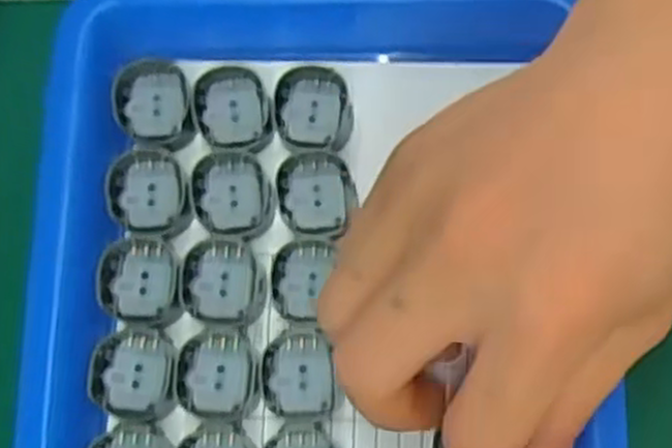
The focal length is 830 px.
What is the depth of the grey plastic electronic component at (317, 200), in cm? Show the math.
Edge pixels: (317, 152), (317, 236)
Actual span ≈ 2.7 cm
Apparent span = 236 − 152 = 84 px
Depth = focal length × actual span / apparent span = 830 × 2.7 / 84 = 26.7 cm
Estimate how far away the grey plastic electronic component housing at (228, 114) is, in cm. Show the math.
Edge pixels: (231, 66), (231, 148)
Actual span ≈ 2.7 cm
Apparent span = 148 − 66 = 82 px
Depth = focal length × actual span / apparent span = 830 × 2.7 / 82 = 27.3 cm
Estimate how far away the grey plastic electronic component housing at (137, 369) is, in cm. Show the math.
Edge pixels: (132, 328), (132, 419)
Actual span ≈ 2.8 cm
Apparent span = 419 − 328 = 91 px
Depth = focal length × actual span / apparent span = 830 × 2.8 / 91 = 25.5 cm
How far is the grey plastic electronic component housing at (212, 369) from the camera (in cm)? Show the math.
Edge pixels: (221, 329), (221, 419)
Actual span ≈ 2.8 cm
Apparent span = 419 − 329 = 90 px
Depth = focal length × actual span / apparent span = 830 × 2.8 / 90 = 25.8 cm
